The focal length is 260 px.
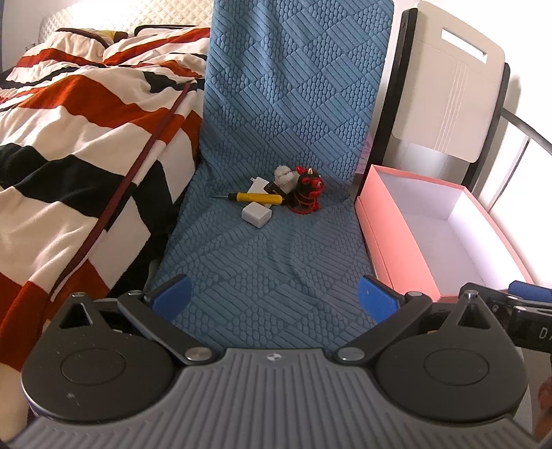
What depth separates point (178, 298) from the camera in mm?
117

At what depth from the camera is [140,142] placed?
1.210ft

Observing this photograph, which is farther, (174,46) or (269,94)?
(174,46)

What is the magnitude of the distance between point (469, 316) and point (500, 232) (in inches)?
21.84

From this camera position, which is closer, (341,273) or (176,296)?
(176,296)

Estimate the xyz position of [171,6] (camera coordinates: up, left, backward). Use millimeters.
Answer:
(1144, 572, -962)

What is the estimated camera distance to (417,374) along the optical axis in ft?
0.156

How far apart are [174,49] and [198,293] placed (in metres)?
0.910

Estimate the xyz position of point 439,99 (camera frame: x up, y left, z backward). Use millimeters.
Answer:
(268, -365, -458)

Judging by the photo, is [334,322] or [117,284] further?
[334,322]

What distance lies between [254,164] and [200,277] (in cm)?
28.7

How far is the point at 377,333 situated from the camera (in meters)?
0.068

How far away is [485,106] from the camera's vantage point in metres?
0.439

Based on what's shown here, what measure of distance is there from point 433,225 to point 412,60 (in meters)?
0.407

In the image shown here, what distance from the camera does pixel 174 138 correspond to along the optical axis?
45.2 cm

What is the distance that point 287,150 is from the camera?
55.9 cm

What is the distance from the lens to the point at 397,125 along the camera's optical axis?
51.0cm
